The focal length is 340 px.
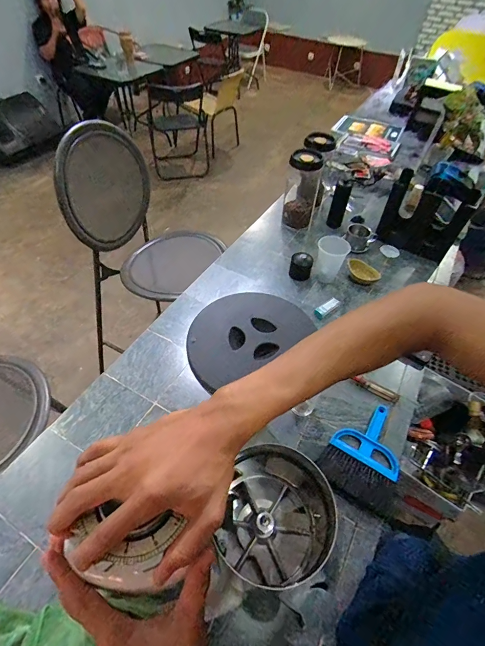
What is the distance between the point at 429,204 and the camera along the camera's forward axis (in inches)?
43.11

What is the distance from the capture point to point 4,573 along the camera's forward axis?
1.772 feet

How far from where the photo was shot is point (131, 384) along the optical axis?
2.532 ft

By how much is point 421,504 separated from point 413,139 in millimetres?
1599

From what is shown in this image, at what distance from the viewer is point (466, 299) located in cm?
36.5

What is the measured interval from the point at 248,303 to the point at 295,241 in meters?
0.630

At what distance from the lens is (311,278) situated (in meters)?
1.005

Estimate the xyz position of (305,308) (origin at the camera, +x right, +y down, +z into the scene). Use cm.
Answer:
(17.6, -4.2, 96.3)

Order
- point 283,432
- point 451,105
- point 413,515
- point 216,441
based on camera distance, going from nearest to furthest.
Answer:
point 216,441 < point 283,432 < point 413,515 < point 451,105

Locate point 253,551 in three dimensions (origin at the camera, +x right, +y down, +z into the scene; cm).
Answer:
(1.3, 25.4, 38.2)

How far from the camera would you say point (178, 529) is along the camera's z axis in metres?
0.291

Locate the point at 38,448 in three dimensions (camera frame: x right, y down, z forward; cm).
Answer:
(-39.4, 24.2, 66.4)

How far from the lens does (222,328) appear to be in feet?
1.758

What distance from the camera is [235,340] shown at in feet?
1.715

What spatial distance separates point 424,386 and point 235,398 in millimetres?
979

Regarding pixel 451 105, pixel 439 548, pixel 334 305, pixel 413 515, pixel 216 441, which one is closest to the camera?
pixel 216 441

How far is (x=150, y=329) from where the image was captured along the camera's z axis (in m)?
0.875

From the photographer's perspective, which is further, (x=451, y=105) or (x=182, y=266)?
(x=182, y=266)

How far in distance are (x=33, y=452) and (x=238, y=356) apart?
1.532ft

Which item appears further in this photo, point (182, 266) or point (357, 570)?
point (182, 266)

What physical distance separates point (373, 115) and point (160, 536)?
257.0 cm

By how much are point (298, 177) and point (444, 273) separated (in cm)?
63.0

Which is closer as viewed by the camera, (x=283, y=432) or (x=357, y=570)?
(x=357, y=570)
